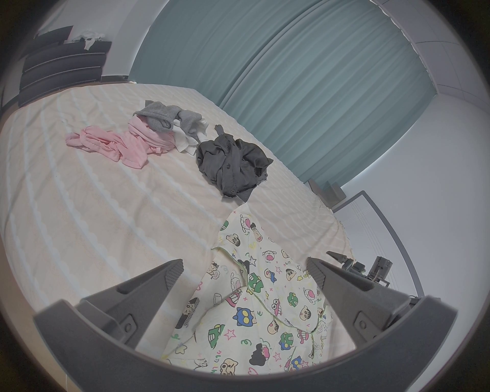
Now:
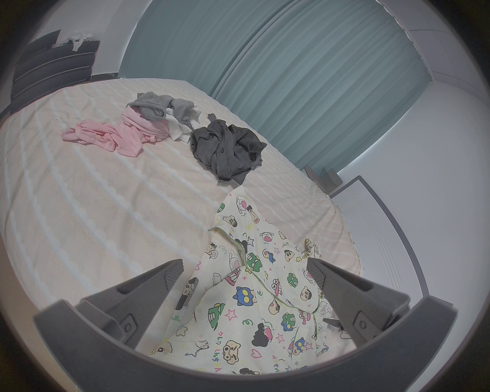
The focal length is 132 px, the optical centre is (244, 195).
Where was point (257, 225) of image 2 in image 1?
[260, 243]
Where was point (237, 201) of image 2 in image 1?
[241, 219]
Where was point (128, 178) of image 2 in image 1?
[131, 191]
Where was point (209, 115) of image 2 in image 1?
[216, 127]
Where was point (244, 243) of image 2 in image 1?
[246, 263]
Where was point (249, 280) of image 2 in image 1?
[249, 301]
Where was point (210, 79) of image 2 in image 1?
[218, 88]
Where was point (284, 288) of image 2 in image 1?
[284, 307]
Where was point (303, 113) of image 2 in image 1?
[308, 127]
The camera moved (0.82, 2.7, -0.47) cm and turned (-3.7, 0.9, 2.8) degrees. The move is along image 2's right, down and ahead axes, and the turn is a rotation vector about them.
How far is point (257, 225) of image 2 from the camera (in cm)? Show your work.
Same point in image 1: (260, 243)
Lens distortion: small
Corrected for the turn = (260, 243) rotated by (3.7, -0.9, -2.8) degrees = (260, 233)
Shift in y = 233 - 225 = 8 px, too small to triangulate
Depth by eye ≈ 40.1 cm
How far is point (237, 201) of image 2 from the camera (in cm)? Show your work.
Same point in image 1: (241, 219)
Lens distortion: small
Corrected for the turn = (241, 219) rotated by (3.7, -0.9, -2.8) degrees = (240, 210)
Shift in y = 210 - 201 = 9 px, too small to triangulate
Depth by eye ≈ 38.1 cm
